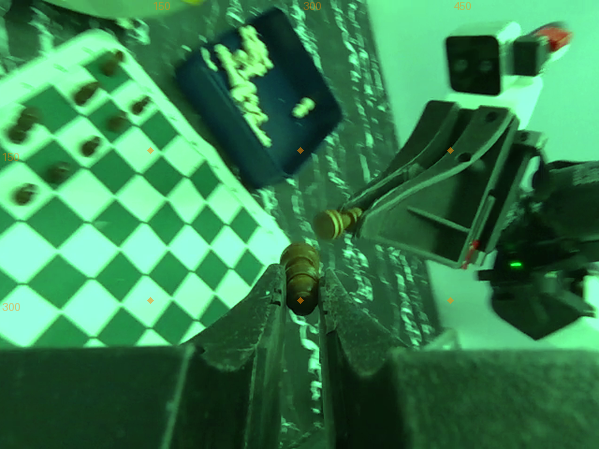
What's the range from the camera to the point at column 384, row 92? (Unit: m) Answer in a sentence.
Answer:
The depth is 0.833 m.
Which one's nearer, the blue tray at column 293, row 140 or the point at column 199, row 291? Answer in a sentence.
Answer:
The point at column 199, row 291 is nearer the lens.
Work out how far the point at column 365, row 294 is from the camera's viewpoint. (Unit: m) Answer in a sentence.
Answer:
Its depth is about 0.660 m.
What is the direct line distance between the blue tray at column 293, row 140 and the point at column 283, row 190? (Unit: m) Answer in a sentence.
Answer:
The distance is about 0.083 m.
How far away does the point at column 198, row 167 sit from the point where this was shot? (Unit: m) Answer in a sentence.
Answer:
It's about 0.472 m away.
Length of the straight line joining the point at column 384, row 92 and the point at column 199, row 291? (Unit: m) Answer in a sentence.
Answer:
That's roughly 0.594 m.
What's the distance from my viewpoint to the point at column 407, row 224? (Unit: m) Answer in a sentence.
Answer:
Its depth is about 0.229 m.
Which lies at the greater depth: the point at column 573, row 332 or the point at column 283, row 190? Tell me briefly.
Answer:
the point at column 283, row 190
